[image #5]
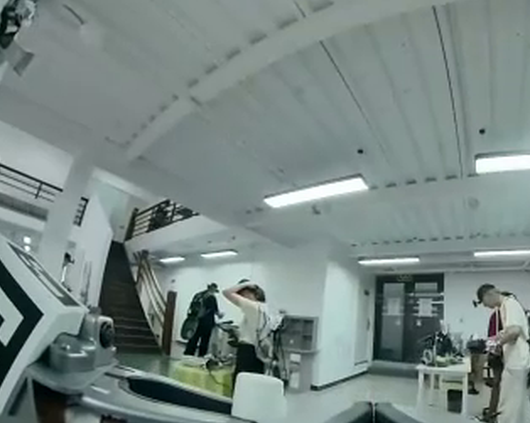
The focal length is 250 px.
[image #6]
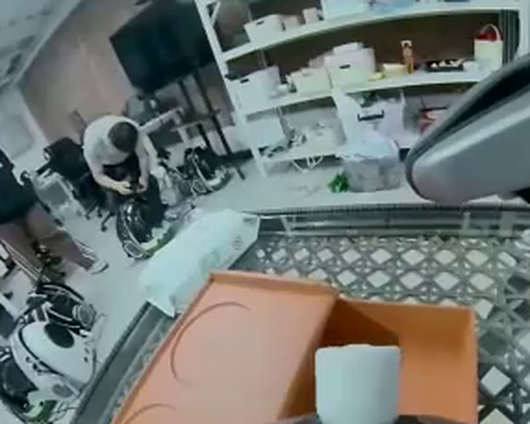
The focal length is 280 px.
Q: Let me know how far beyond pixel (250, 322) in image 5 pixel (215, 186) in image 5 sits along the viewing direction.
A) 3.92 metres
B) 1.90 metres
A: B
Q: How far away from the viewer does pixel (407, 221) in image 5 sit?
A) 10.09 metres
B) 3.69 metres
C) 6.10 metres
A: B
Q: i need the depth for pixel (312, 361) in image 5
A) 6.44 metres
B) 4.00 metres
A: B
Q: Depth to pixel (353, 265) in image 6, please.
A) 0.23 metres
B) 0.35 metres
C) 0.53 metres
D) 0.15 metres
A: B
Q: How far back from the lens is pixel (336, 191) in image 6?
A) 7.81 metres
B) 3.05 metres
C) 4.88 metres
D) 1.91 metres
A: D
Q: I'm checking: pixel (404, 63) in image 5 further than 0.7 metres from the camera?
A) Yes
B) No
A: A
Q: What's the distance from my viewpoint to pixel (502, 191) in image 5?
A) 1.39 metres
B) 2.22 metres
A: B
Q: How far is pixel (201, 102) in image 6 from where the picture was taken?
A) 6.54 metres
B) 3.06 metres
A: B
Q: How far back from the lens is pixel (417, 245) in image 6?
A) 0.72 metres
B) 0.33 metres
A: B
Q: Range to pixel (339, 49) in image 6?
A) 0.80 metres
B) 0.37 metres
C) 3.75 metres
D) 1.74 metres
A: D
